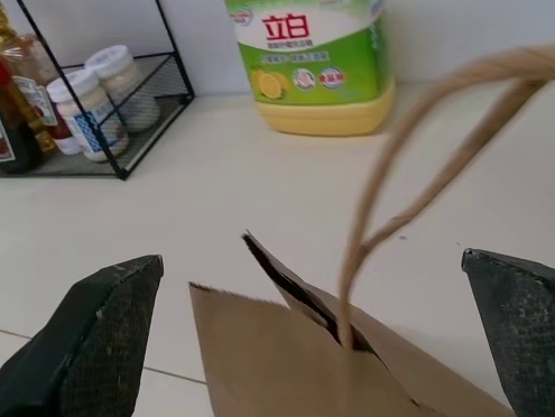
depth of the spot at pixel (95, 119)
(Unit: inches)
Approx. 20.4in
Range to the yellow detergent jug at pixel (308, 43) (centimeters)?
Approx. 41.6cm
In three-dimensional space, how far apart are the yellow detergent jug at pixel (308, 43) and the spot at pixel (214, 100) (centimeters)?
Approx. 23.6cm
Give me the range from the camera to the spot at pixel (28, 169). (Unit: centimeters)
Approx. 58.1cm
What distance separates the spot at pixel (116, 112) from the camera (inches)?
Approx. 21.0in
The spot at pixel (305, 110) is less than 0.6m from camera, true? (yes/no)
Yes
